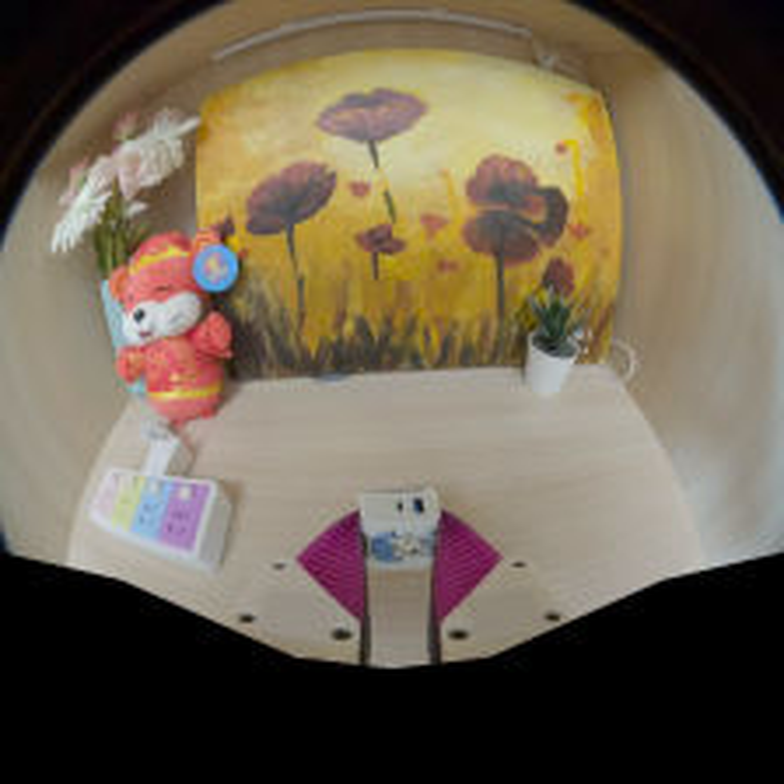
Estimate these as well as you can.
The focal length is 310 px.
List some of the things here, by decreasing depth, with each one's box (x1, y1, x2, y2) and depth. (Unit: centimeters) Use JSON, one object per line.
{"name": "potted green plant", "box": [525, 259, 584, 396], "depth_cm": 29.6}
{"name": "red plush toy", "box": [108, 231, 231, 424], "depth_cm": 27.1}
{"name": "yellow flower painting", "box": [196, 49, 620, 378], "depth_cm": 26.1}
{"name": "white power adapter", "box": [140, 420, 192, 476], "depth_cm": 23.9}
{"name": "white power adapter", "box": [357, 490, 441, 570], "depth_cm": 13.2}

